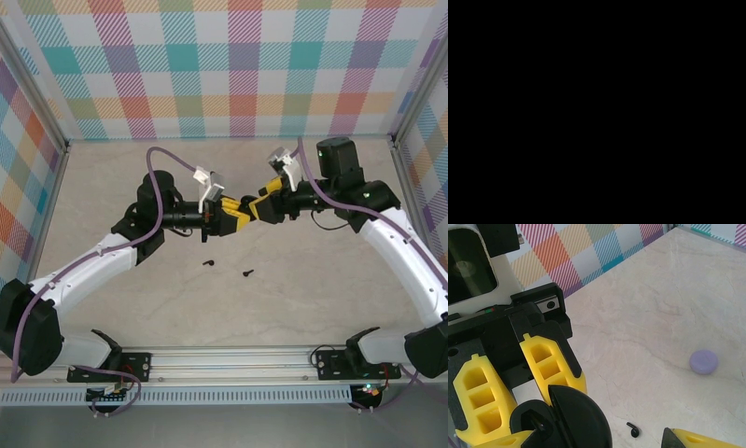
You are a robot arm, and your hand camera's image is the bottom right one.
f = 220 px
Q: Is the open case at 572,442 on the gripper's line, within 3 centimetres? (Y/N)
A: Y
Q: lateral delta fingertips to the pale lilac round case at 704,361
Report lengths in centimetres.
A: 20.0 centimetres right
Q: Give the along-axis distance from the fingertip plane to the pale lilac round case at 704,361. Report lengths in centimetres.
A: 29.8 centimetres
